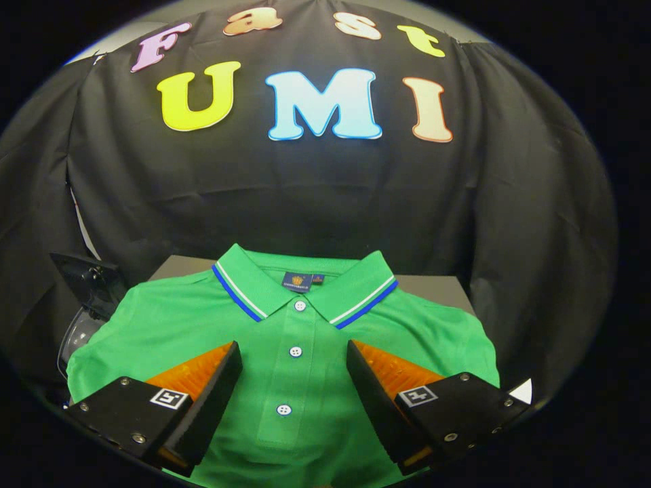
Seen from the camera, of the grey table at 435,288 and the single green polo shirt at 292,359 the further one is the grey table.
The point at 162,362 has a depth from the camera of 11.4 cm.
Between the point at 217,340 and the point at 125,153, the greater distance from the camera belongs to the point at 125,153.
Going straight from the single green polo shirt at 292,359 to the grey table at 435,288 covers 17.7 cm.
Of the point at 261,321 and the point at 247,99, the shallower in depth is the point at 261,321.
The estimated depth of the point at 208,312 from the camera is 17.3 cm.
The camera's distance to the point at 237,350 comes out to 12.5 cm.
